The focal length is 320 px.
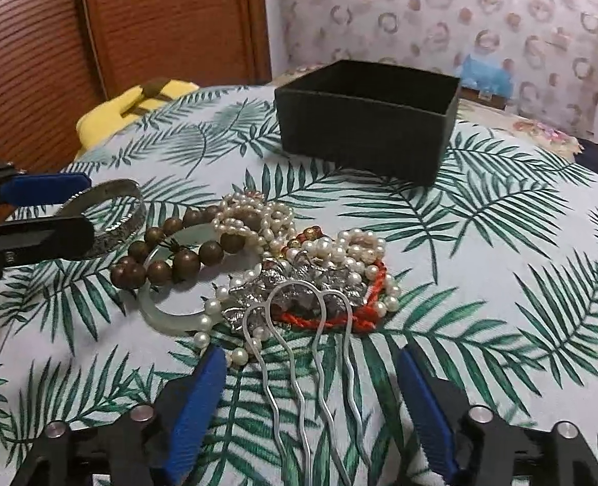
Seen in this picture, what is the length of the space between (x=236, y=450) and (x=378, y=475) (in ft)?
0.183

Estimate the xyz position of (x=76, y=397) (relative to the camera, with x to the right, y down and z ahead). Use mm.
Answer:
(-115, 75, 119)

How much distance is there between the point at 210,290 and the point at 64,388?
10.2 centimetres

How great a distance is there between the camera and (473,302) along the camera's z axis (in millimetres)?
142

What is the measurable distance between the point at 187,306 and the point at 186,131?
0.245 metres

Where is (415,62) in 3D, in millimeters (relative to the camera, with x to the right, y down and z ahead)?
(730, -1181, 1722)

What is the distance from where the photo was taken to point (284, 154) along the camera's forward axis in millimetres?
259

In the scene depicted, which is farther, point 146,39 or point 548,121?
point 548,121

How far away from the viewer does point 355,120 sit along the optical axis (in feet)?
0.679

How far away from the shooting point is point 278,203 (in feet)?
0.643

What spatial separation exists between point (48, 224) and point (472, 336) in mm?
192

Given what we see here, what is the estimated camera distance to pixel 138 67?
80.0 cm

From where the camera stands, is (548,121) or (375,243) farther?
(548,121)

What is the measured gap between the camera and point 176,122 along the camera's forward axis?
358 mm

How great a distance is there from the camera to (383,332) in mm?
137

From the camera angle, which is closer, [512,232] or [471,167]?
[512,232]

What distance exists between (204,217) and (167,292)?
0.178ft

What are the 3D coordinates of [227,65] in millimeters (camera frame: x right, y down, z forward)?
(-298, -737, 1147)

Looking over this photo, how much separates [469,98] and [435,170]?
173.9 centimetres

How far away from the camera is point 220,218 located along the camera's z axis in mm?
173

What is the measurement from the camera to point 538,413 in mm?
95

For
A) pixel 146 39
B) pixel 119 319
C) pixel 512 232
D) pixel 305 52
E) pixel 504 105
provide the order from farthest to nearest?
pixel 305 52 > pixel 504 105 > pixel 146 39 > pixel 512 232 > pixel 119 319

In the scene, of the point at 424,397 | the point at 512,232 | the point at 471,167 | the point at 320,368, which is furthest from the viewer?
the point at 471,167
